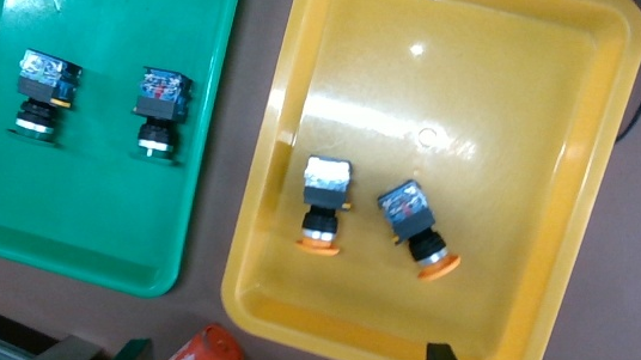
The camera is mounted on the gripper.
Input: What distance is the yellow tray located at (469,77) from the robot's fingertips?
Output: 29.1 centimeters
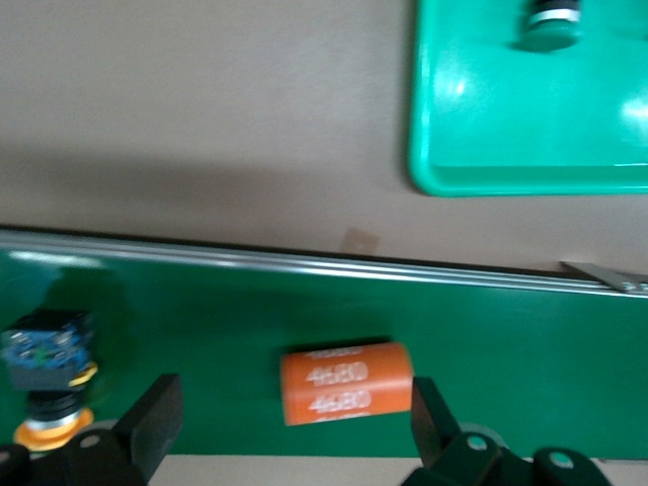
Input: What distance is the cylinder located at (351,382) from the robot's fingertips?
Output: 9.5 centimeters
